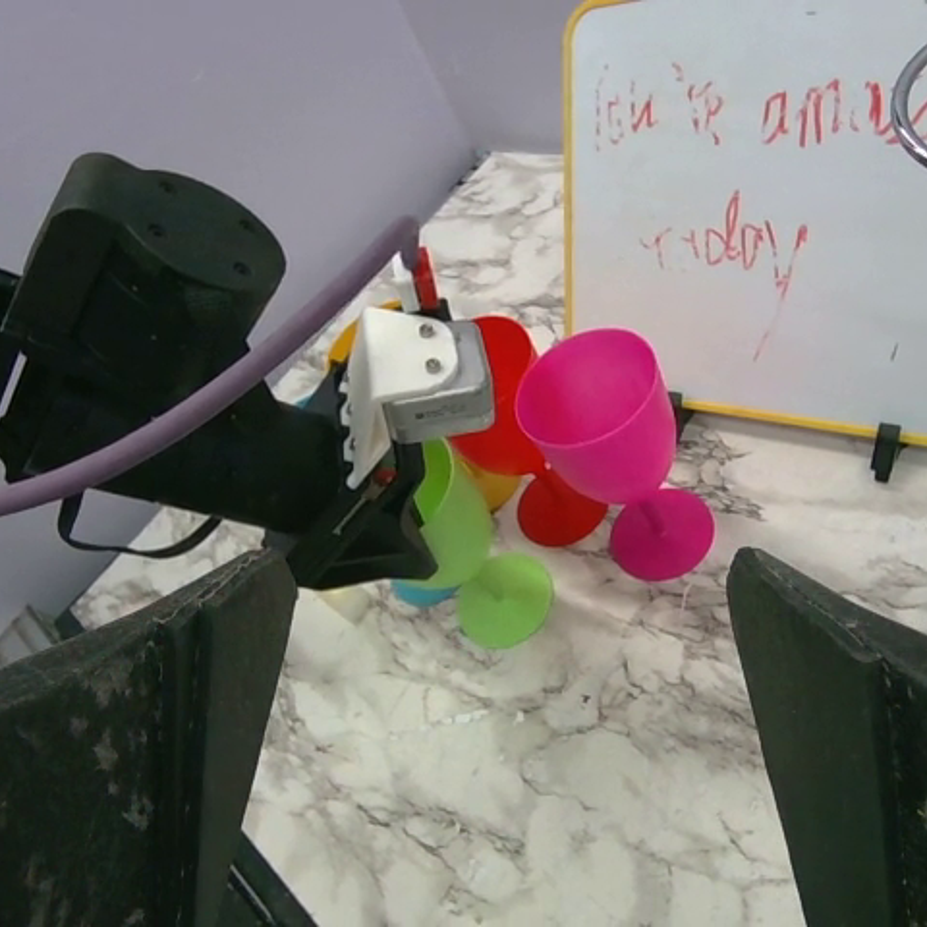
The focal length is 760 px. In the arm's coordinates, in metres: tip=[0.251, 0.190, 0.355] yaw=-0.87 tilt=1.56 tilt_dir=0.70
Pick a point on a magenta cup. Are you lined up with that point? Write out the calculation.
Magenta cup: pixel (591, 400)
Spot straight below the gripper: (758, 889)
Offset right in the picture ≈ -0.036 m
Offset up in the picture ≈ 0.252 m
Picture right, in the arm's axes = (cos(yaw), sin(yaw)) = (cos(-0.87), sin(-0.87)) = (0.645, -0.764)
Picture up, in the arm's axes = (-sin(yaw), cos(yaw)) = (0.764, 0.645)
Move = offset right × picture right + offset up × picture up = -0.036 × (0.645, -0.764) + 0.252 × (0.764, 0.645) = (0.169, 0.190) m
New position = tip + move = (0.251, 0.190) + (0.169, 0.190) = (0.420, 0.380) m
Length of the move = √(0.169² + 0.190²) = 0.254 m
Lined up (within 0.02 m)? 0.254 ≥ 0.02, so no
